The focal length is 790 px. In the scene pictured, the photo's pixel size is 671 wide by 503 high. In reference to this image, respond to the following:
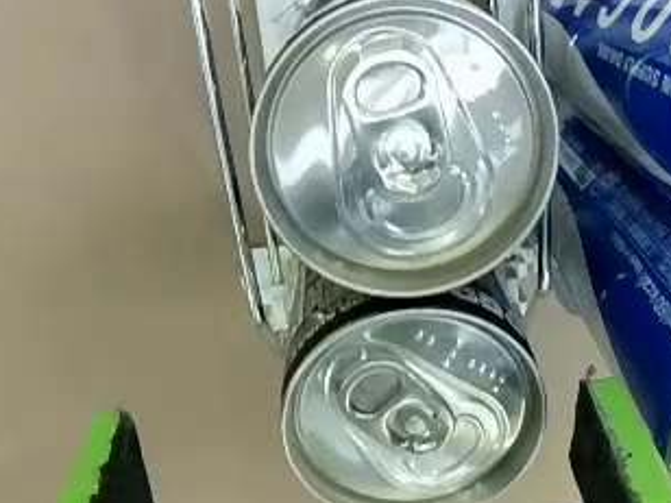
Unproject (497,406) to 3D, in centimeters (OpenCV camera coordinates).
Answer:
(3.2, 3.1, 15.2)

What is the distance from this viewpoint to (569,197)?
0.211m

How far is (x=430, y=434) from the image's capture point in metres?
0.153

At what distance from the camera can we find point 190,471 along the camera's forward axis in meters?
0.317

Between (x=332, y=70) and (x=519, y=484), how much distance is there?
247 mm

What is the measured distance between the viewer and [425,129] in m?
0.129

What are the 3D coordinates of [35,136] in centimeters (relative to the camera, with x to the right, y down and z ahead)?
(-10.3, -3.9, 25.7)

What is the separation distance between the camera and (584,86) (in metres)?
0.179

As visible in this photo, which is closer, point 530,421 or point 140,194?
point 530,421

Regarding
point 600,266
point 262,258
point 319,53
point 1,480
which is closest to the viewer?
point 319,53

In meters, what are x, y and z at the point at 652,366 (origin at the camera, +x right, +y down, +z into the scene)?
(0.063, 0.024, 0.149)

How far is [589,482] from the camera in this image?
5.23 inches

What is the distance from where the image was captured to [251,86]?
0.250 metres

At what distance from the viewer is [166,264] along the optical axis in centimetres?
27.7

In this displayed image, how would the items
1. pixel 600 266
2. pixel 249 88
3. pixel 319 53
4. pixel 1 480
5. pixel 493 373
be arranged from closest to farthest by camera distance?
pixel 319 53, pixel 493 373, pixel 600 266, pixel 249 88, pixel 1 480

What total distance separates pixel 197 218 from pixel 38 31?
0.276 ft

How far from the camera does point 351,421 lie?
0.151m

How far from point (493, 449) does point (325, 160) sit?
71 mm

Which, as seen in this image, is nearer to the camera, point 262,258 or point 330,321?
point 330,321

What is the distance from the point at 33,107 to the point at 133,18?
4.8 centimetres

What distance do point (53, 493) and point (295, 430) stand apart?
0.218m

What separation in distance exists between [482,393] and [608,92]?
0.068 meters

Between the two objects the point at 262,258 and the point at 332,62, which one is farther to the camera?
the point at 262,258
